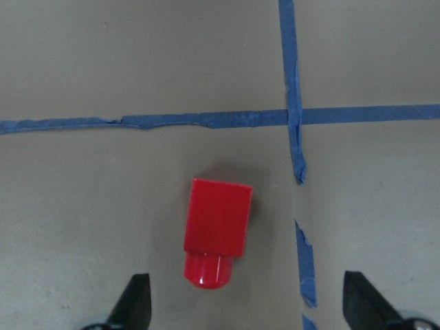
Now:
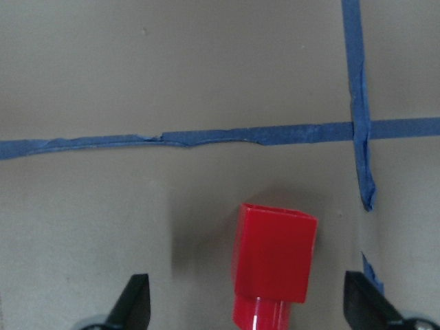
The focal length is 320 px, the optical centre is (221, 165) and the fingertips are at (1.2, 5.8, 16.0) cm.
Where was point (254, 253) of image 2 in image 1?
[200, 216]
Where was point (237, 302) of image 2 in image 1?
[187, 258]
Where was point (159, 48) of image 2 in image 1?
[119, 40]
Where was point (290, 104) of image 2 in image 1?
[235, 93]
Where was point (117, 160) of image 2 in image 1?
[81, 140]
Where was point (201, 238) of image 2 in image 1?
[157, 209]
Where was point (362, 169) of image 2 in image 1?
[295, 149]
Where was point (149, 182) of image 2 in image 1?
[110, 160]
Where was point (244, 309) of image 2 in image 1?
[193, 263]
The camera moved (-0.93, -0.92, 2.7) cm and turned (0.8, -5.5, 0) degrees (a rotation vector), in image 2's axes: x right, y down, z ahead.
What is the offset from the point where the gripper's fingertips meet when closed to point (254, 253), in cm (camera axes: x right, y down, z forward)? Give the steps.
In image 1: (200, 216)
Lens distortion: small
With the camera's turn undone = (200, 216) rotated by (-0.8, 5.5, 0) degrees = (231, 221)
Disparity in y = 221 - 253 = -32 px
Pixels from centre = 221 - 165 = 56 px
Depth = (focal length * move down - pixels from centre * move ahead) / disparity = (320 * (-0.92) - 56 * 2.7) / (-32) = (-294.4 - 151.2) / (-32) = -445.6 / (-32) = 13.9 cm
Right of the camera = (x - centre x) * depth / focal length = (254 - 221) * 13.9 / 320 = 1.4 cm
Down from the camera = (y - centre y) * depth / focal length = (253 - 165) * 13.9 / 320 = 3.8 cm
From the fingertips = (right, down, depth) - fingertips = (1.4, 3.8, 13.9) - (1.2, 5.8, 16.0) = (0.2, -2.0, -2.1) cm
Between the fingers? no
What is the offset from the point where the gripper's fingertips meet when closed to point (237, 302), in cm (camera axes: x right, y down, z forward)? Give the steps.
In image 1: (187, 258)
Lens distortion: small
With the camera's turn undone = (187, 258) rotated by (-0.8, 5.5, 0) degrees = (218, 262)
Disparity in y = 262 - 302 = -40 px
Pixels from centre = 262 - 165 = 97 px
Depth = (focal length * move down - pixels from centre * move ahead) / disparity = (320 * (-0.92) - 97 * 2.7) / (-40) = (-294.4 - 261.9) / (-40) = -556.3 / (-40) = 13.9 cm
Right of the camera = (x - centre x) * depth / focal length = (237 - 221) * 13.9 / 320 = 0.7 cm
Down from the camera = (y - centre y) * depth / focal length = (302 - 165) * 13.9 / 320 = 6.0 cm
From the fingertips = (right, down, depth) - fingertips = (0.7, 6.0, 13.9) - (1.2, 5.8, 16.0) = (-0.5, 0.2, -2.1) cm
Between the fingers? yes
